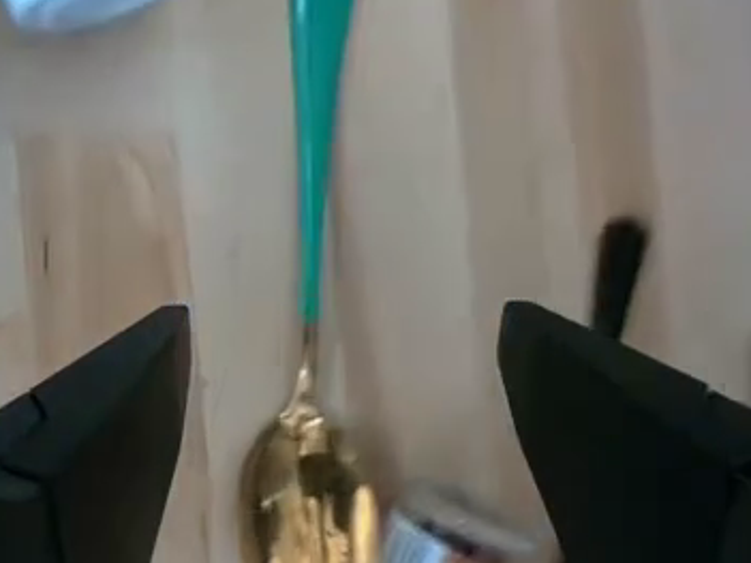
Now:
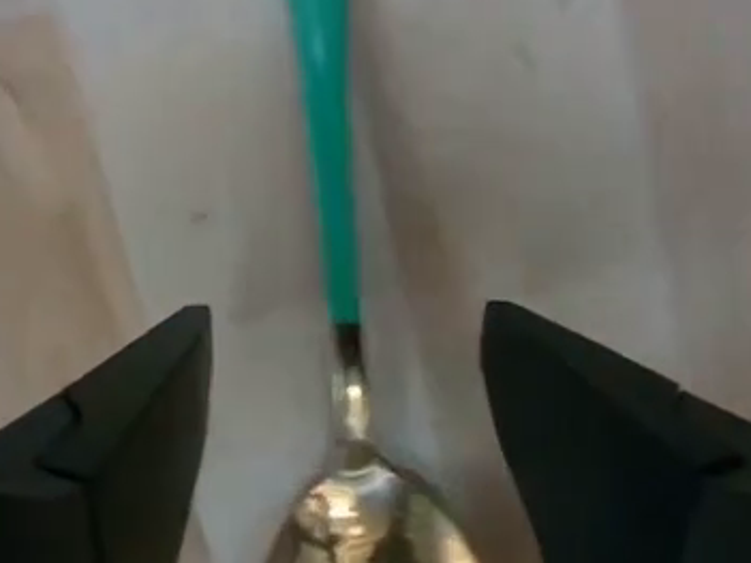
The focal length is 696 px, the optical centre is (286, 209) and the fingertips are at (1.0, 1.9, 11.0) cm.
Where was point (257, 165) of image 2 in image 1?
[269, 229]
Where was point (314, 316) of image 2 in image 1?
[289, 319]
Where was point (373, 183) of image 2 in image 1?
[331, 247]
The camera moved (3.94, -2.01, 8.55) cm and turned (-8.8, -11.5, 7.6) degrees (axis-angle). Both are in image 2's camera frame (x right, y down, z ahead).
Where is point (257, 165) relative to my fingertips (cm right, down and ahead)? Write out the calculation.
In image 1: (269, 229)
Lens distortion: small
With the camera's turn undone = (269, 229) rotated by (8.8, 11.5, -7.6) degrees = (406, 114)
Disparity in x = 406 - 257 = 149 px
Pixels from centre = 406 - 286 = 120 px
Depth = (focal length * move right - pixels from centre * move ahead) / disparity = (696 * 3.94 - 120 * 8.55) / 149 = (2742.24 - 1026) / 149 = 1716.24 / 149 = 11.5 cm
Right of the camera = (x - centre x) * depth / focal length = (257 - 286) * 11.5 / 696 = -0.5 cm
Down from the camera = (y - centre y) * depth / focal length = (165 - 209) * 11.5 / 696 = -0.7 cm
Offset = (right, down, depth) - fingertips = (-0.5, -0.7, 11.5) - (1.0, 1.9, 11.0) = (-1.5, -2.6, 0.5) cm
Between the fingers? no
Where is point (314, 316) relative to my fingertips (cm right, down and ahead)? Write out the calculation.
In image 1: (289, 319)
Lens distortion: small
With the camera's turn undone = (289, 319) rotated by (8.8, 11.5, -7.6) degrees = (437, 202)
Disparity in x = 437 - 314 = 123 px
Pixels from centre = 437 - 286 = 151 px
Depth = (focal length * move right - pixels from centre * move ahead) / disparity = (696 * 3.94 - 151 * 8.55) / 123 = (2742.24 - 1291.05) / 123 = 1451.19 / 123 = 11.8 cm
Right of the camera = (x - centre x) * depth / focal length = (314 - 286) * 11.8 / 696 = 0.5 cm
Down from the camera = (y - centre y) * depth / focal length = (316 - 209) * 11.8 / 696 = 1.8 cm
Offset = (right, down, depth) - fingertips = (0.5, 1.8, 11.8) - (1.0, 1.9, 11.0) = (-0.5, -0.1, 0.8) cm
Between the fingers? maybe
